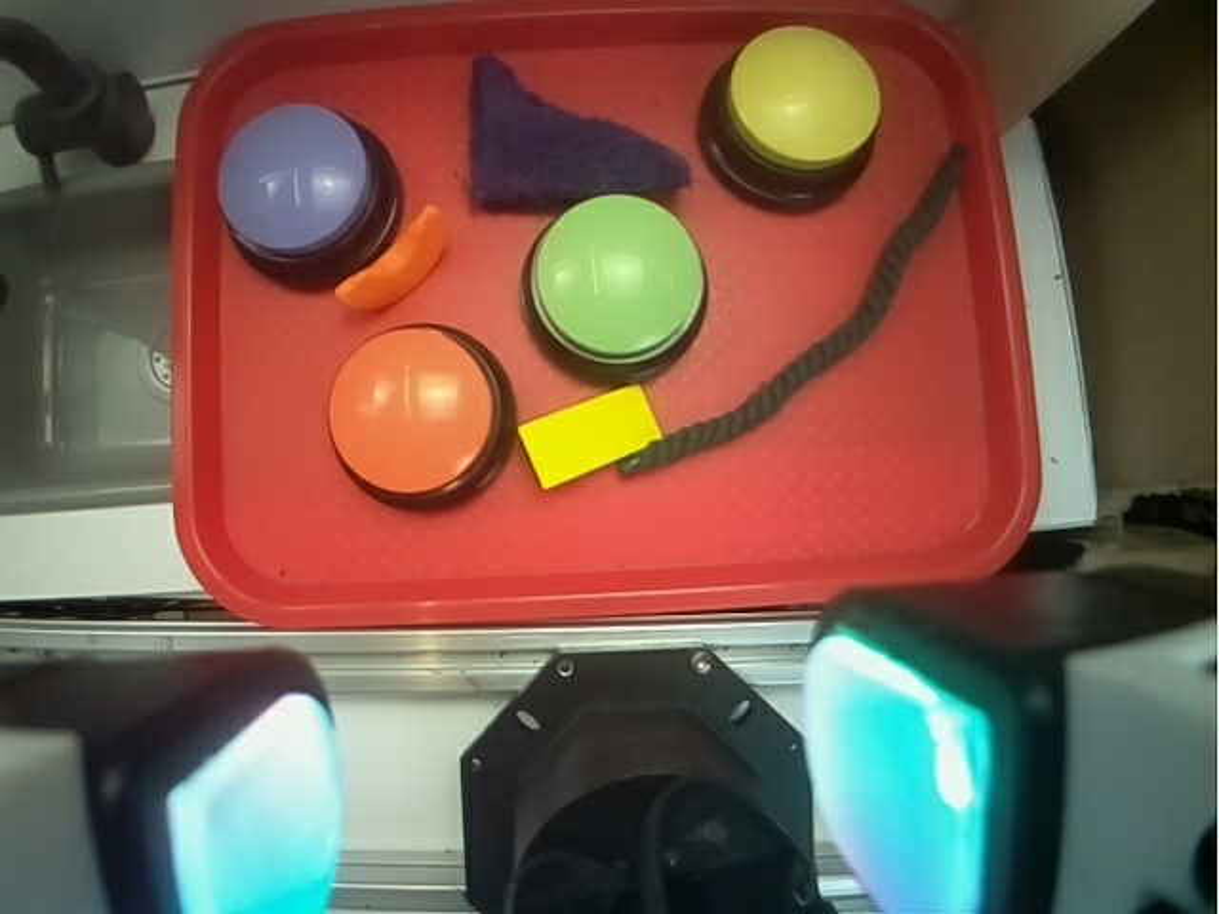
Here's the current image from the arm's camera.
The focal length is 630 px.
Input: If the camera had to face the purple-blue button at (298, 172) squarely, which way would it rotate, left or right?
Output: left
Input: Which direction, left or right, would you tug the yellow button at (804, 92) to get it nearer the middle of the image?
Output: left
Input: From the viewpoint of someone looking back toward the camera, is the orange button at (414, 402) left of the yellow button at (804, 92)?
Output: no
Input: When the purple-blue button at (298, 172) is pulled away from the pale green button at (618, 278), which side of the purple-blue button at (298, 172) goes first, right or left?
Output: left
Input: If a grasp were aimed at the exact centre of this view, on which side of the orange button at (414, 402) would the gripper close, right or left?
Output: right
